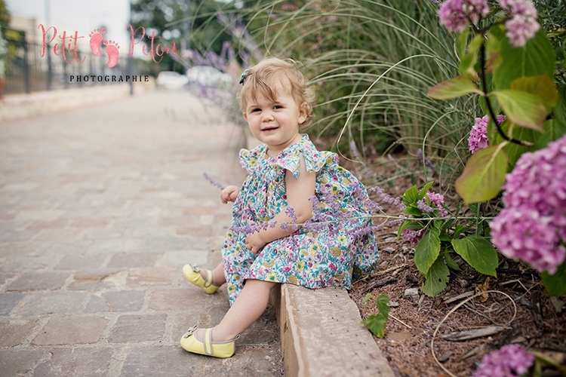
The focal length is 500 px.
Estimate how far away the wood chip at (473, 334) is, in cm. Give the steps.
Edge pixels: (443, 339), (504, 327)
Actual span ≈ 16.4 cm
Apparent span = sqrt((504 - 443)^2 + (339 - 327)^2) = 62 px
Distance = focal length * actual span / apparent span = 500 * 16.4 / 62 = 132.3 cm
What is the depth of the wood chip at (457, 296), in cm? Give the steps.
Edge pixels: (443, 302), (474, 291)
Actual span ≈ 10.1 cm
Apparent span = sqrt((474 - 443)^2 + (302 - 291)^2) = 33 px
Distance = focal length * actual span / apparent span = 500 * 10.1 / 33 = 153.0 cm
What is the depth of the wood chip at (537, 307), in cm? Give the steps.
Edge pixels: (534, 292), (539, 327)
Actual span ≈ 9.4 cm
Apparent span = sqrt((539 - 534)^2 + (327 - 292)^2) = 35 px
Distance = focal length * actual span / apparent span = 500 * 9.4 / 35 = 134.3 cm
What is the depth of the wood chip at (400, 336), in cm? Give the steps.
Edge pixels: (387, 337), (411, 335)
Actual span ≈ 6.7 cm
Apparent span = sqrt((411 - 387)^2 + (337 - 335)^2) = 24 px
Distance = focal length * actual span / apparent span = 500 * 6.7 / 24 = 139.6 cm
